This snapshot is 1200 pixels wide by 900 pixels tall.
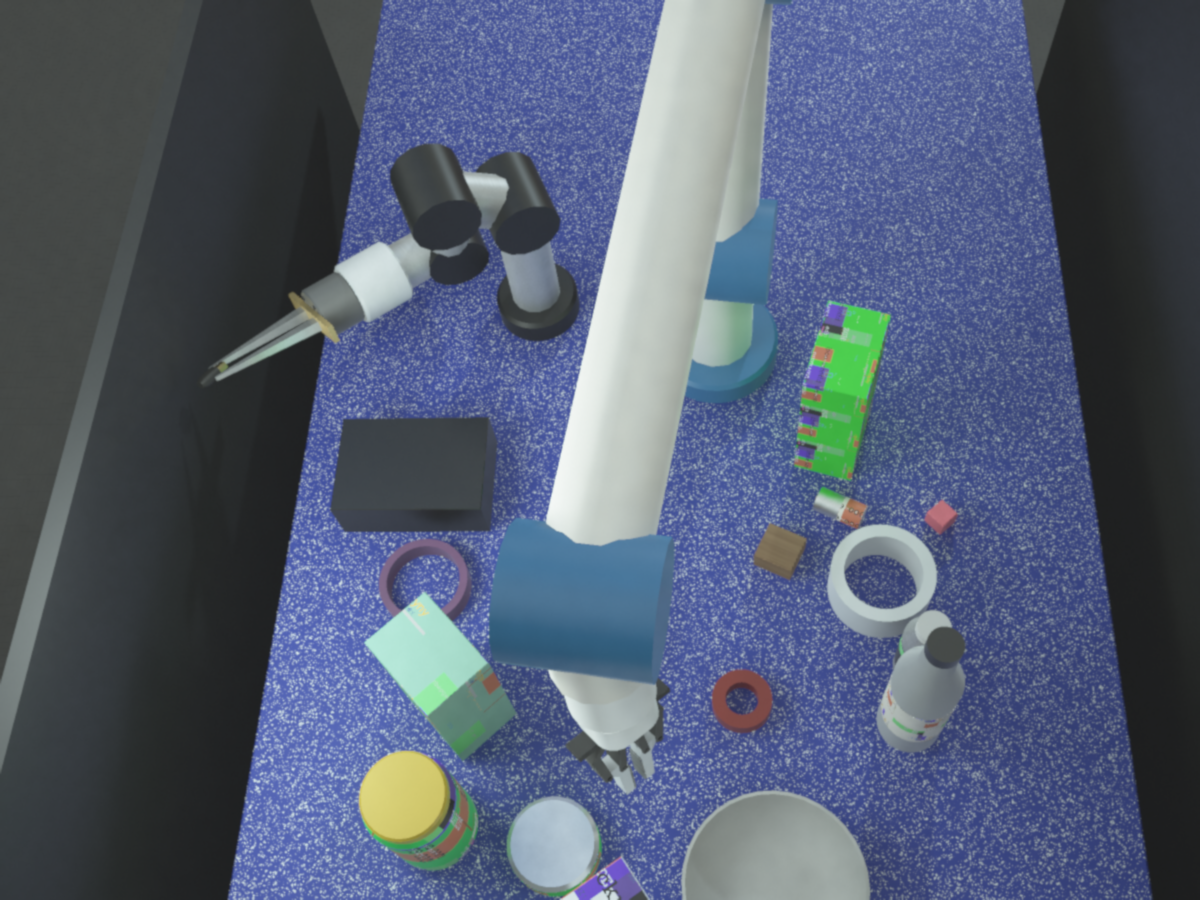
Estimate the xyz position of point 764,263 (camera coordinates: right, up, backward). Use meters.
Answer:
(0.155, 0.175, -1.177)

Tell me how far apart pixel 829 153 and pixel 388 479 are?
66.9cm

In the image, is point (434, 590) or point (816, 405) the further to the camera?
point (434, 590)

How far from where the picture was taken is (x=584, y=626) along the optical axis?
2.719 feet

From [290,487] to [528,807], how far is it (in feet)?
2.175

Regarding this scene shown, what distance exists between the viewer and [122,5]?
2776mm

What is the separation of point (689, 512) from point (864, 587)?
19.5cm

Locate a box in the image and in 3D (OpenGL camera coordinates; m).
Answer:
[840, 389], at (0.224, 0.056, -1.169)

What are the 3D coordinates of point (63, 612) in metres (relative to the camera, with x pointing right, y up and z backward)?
(-0.466, -0.141, -1.087)

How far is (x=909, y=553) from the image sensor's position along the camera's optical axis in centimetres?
123.9

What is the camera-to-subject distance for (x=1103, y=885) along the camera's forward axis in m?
1.117

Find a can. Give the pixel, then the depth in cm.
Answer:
[554,846], 114.1 cm

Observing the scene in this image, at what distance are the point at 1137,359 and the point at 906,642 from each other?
0.471 metres

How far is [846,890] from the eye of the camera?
3.668 ft

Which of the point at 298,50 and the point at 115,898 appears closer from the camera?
the point at 115,898

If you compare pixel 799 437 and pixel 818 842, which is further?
pixel 799 437

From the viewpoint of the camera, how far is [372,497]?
129.4 centimetres

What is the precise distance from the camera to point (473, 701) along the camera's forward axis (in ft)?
3.701

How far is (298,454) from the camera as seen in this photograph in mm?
1684
